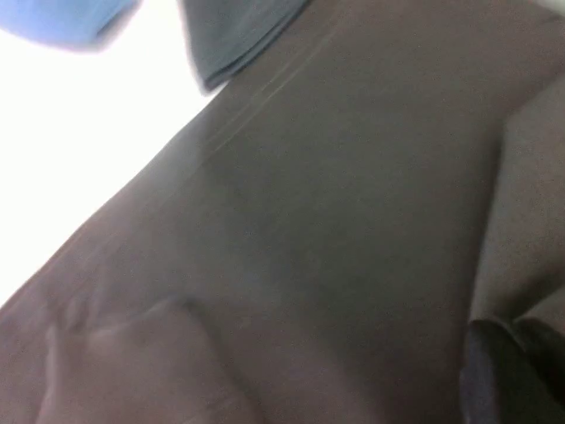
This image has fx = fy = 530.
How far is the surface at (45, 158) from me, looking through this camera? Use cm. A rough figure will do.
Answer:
32 centimeters or so.
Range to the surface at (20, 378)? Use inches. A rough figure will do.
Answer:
About 11 inches from the camera.
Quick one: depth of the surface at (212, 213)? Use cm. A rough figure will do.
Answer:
Roughly 25 centimeters.
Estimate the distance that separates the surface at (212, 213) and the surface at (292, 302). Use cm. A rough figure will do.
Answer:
Around 6 centimeters.
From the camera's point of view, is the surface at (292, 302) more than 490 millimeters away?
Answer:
No.
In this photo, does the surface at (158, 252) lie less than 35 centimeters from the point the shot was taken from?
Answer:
Yes.
